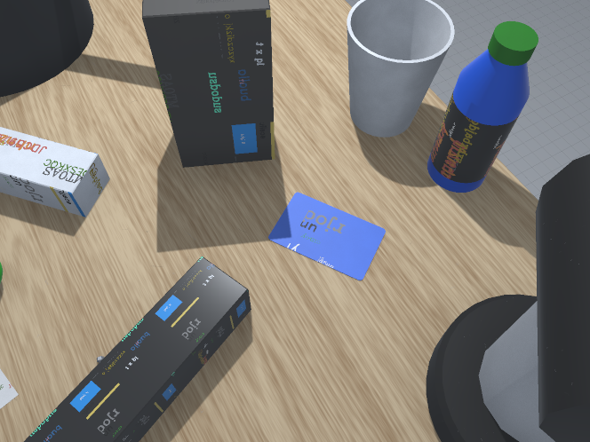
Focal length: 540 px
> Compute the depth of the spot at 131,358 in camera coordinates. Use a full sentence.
The image puts the spot at 131,358 at a depth of 355 mm.
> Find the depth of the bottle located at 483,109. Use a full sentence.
Seen from the camera, the bottle located at 483,109 lies at a depth of 388 mm.
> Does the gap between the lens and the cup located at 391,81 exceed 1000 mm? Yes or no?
No
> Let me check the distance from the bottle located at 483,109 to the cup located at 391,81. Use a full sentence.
The straight-line distance between the bottle located at 483,109 and the cup located at 391,81 is 81 mm.
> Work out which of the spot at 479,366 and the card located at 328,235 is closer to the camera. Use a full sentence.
Of the spot at 479,366 and the card located at 328,235, the camera is closer to the spot at 479,366.
